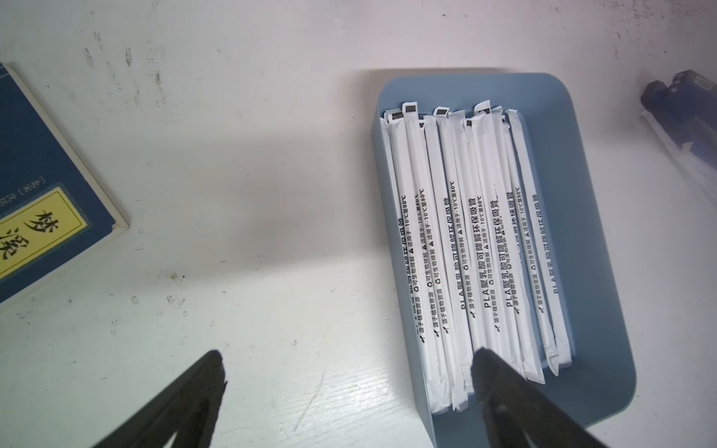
1. What is the remaining forward travel for the fingers to reach the blue book? [millimeters] Roughly is fine. Leave out the unit.
83
2. What three-part shift, in the hand's frame, reaches the blue-grey storage box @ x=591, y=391? [millimeters] Roughly is fine.
right: 204; down: 132; forward: 68
3. Is moving up or moving down in the wrist cam view what aims the gripper at the blue book?
up
4. Horizontally speaking, is the blue book right of the tool tip?
no
